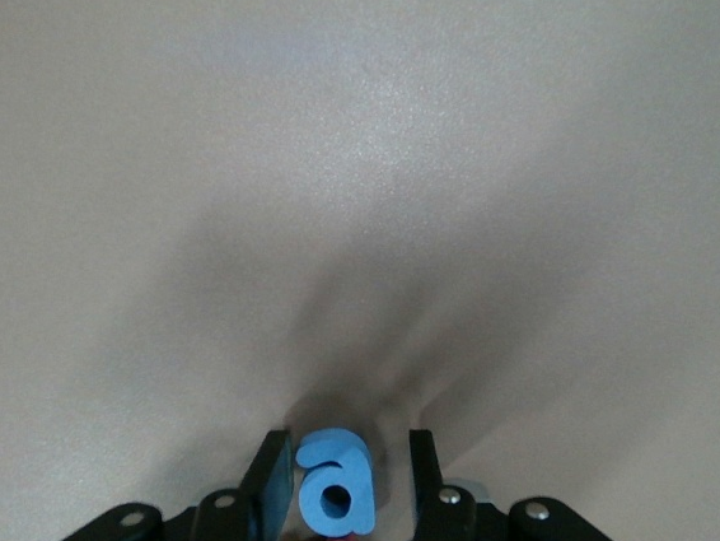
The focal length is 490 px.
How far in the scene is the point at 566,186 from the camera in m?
0.148

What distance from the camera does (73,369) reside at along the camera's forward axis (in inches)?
6.29

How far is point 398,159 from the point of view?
14.9 cm

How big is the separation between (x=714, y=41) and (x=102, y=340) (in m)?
0.209

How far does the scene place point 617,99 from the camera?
0.475 feet

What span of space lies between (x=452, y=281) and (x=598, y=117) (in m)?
0.066

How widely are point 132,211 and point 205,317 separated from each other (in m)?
0.039

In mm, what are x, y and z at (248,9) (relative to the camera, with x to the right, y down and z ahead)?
(-33, -77, 146)

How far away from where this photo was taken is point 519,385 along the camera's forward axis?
0.509 feet

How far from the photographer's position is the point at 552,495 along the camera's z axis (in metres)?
0.159

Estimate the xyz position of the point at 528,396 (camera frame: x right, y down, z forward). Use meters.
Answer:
(0.054, 0.041, 0.155)

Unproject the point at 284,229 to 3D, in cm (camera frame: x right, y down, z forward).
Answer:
(-2.3, -1.2, 15.3)

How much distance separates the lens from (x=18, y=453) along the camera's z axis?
0.537 ft

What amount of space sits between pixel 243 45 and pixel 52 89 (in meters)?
0.059

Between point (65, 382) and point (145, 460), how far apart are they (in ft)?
0.117

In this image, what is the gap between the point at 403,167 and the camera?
0.149m

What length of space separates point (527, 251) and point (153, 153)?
118 mm

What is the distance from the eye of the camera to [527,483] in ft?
0.520
